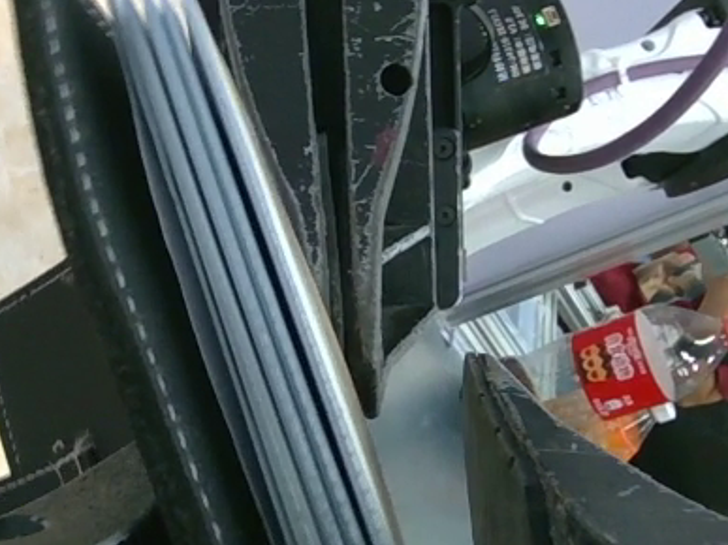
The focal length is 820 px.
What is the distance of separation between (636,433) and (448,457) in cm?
23.5

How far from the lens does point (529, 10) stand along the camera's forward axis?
28.6 cm

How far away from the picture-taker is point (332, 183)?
17.6cm

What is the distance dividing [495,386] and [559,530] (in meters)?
0.048

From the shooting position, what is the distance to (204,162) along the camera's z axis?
0.243 ft

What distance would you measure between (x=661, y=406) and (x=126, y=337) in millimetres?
951

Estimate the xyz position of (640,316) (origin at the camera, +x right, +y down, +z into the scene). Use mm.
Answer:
(300, 48, 882)

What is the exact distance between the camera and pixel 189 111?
0.074 metres

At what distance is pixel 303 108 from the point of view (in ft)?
0.596

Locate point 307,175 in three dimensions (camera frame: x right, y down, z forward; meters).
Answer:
(-0.012, -0.021, 0.174)

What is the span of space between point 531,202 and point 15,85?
1.205 ft

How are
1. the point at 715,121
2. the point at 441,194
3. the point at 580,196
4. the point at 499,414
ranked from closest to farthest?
1. the point at 499,414
2. the point at 441,194
3. the point at 715,121
4. the point at 580,196

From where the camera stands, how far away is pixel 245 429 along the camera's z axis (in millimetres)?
74

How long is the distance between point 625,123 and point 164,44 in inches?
14.46

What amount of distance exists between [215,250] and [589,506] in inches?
1.77

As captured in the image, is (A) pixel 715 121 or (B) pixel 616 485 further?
(A) pixel 715 121

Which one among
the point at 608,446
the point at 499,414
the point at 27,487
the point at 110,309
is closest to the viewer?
the point at 110,309

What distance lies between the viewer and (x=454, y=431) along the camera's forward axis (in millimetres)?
938

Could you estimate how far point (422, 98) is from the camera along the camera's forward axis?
0.204 meters

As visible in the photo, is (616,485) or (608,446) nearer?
(616,485)

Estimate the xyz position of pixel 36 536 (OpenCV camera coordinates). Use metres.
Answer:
(-0.028, 0.022, 0.069)

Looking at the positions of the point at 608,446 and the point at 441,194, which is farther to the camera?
the point at 608,446

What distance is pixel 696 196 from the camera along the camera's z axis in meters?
0.893
